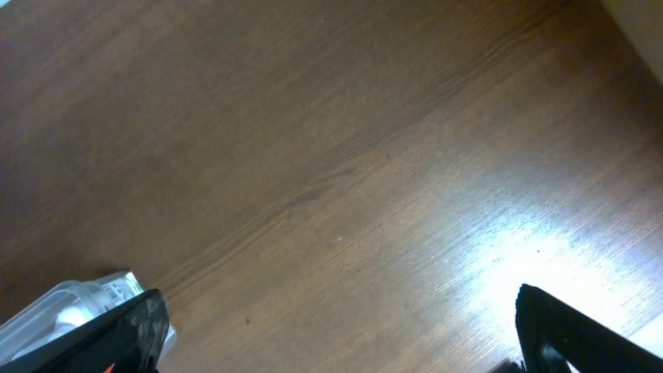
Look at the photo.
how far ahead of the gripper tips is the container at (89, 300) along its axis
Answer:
about 17.5 cm
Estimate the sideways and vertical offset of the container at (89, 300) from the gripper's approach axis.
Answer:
left: 23.5 cm, down: 16.7 cm
